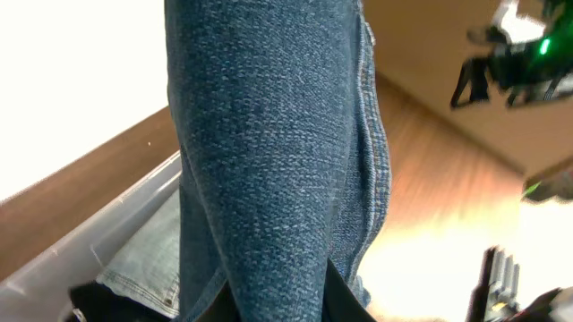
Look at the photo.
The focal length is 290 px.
> Do you know how far the fingertips are from the jeans at <285, 187>? [centimetres]
3.7 cm
> Do you know how far the fingertips are from the black garment at <104, 307>? [centimetres]
35.3 cm
